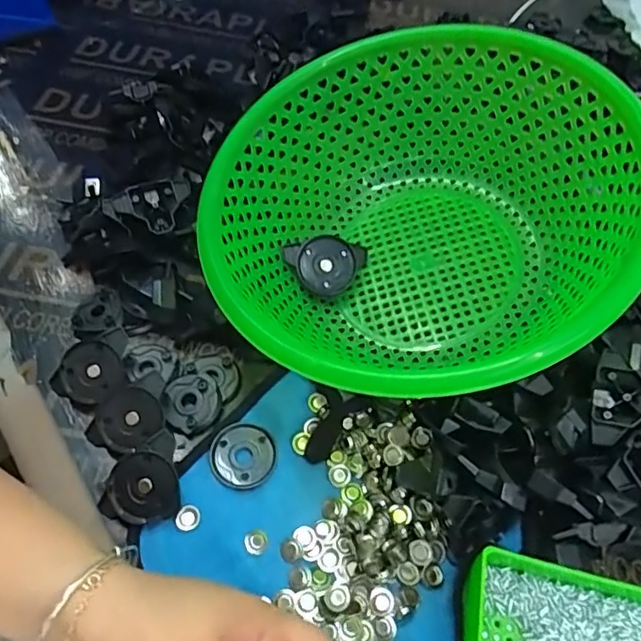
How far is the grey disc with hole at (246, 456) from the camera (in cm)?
36.6
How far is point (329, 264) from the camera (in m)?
0.402
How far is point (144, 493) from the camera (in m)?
0.334
